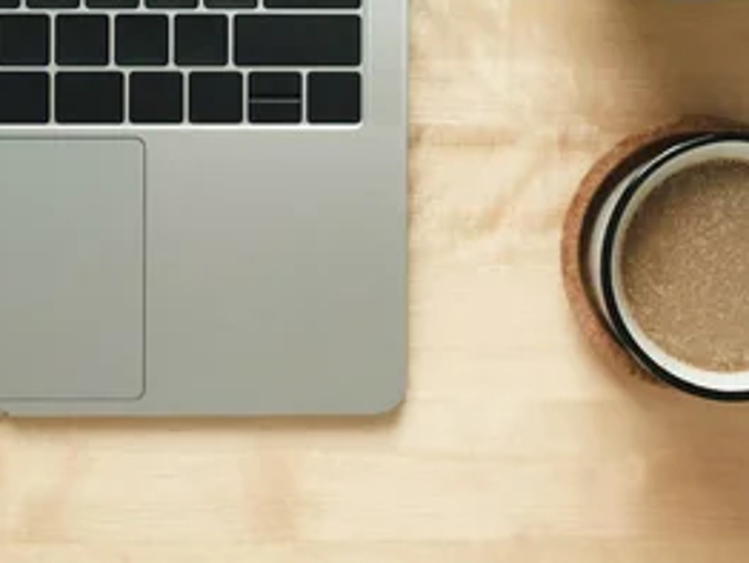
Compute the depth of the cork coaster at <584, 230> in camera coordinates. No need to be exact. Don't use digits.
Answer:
Twenty-six inches
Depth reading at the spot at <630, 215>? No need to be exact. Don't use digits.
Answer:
Twenty-five inches
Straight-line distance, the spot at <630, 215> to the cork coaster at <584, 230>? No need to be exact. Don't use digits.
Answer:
One inch
